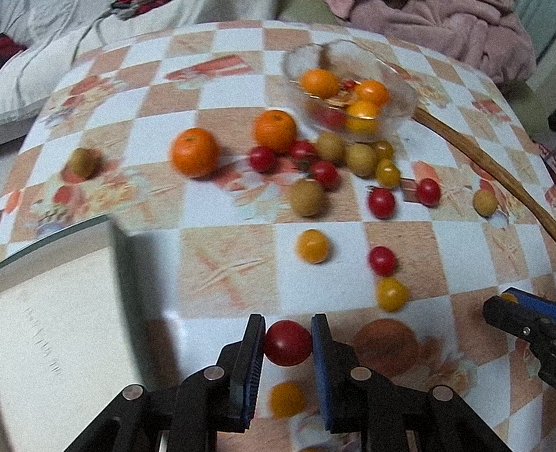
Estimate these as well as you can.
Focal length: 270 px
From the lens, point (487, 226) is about 207 mm away.
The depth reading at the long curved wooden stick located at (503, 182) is 231 mm.
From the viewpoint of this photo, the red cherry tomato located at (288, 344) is 105 mm away.
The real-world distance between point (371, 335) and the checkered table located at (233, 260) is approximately 105 mm.
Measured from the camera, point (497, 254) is 194 mm away.
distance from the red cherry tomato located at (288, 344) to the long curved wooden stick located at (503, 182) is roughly 308 mm
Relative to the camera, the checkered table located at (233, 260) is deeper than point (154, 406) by 113 mm.
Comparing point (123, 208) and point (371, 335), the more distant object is point (123, 208).
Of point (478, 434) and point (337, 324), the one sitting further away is point (337, 324).
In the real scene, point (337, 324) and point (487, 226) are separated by 187 mm, point to point.
